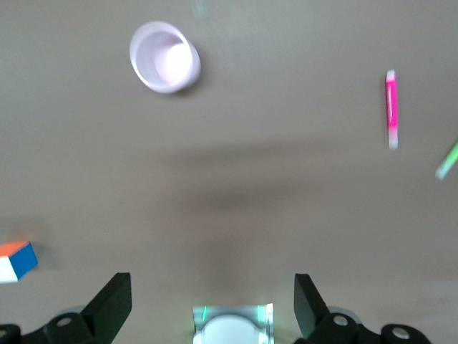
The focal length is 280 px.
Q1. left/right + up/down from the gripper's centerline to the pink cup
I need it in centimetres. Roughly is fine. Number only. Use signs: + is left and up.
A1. +11, +24

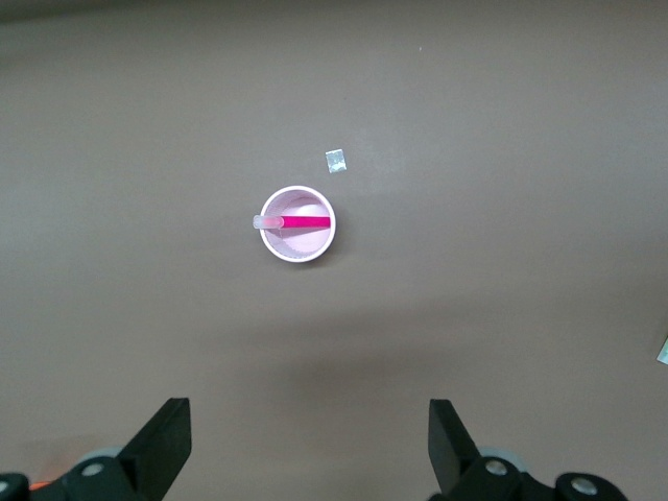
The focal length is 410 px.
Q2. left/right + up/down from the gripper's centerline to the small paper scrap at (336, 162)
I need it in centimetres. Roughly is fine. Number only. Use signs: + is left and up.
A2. -1, +16

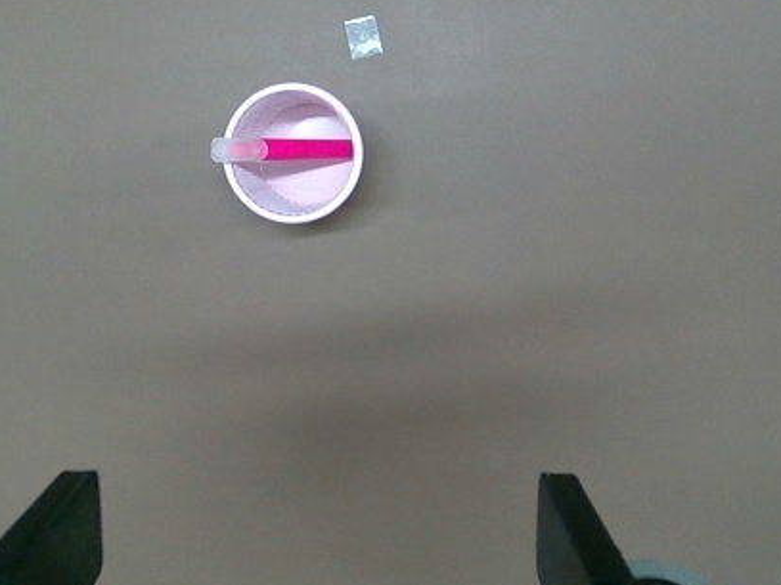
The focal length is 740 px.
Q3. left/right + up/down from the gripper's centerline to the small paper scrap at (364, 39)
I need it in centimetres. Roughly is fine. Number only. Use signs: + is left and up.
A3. -1, +16

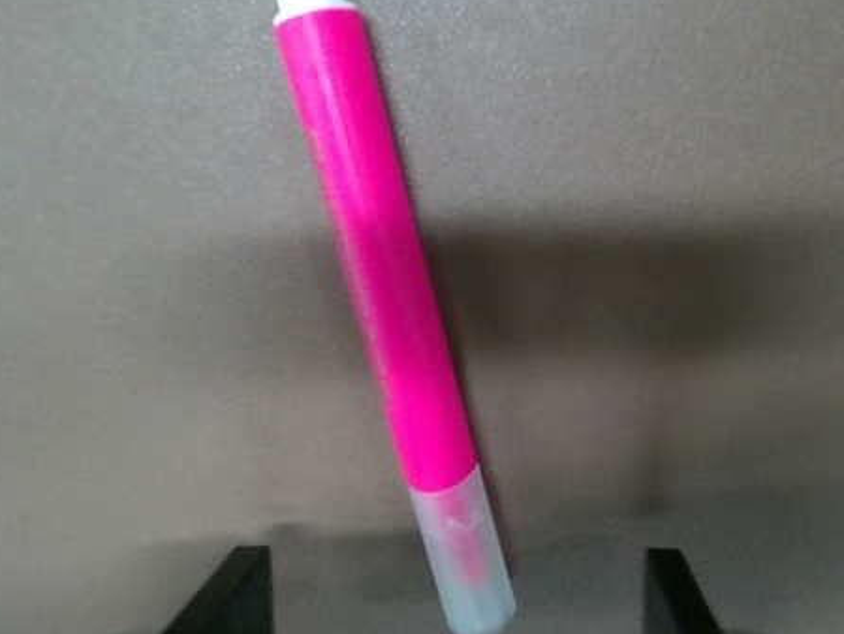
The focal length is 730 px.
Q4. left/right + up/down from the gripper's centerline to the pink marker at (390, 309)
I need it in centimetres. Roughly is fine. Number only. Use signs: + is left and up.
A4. +1, +6

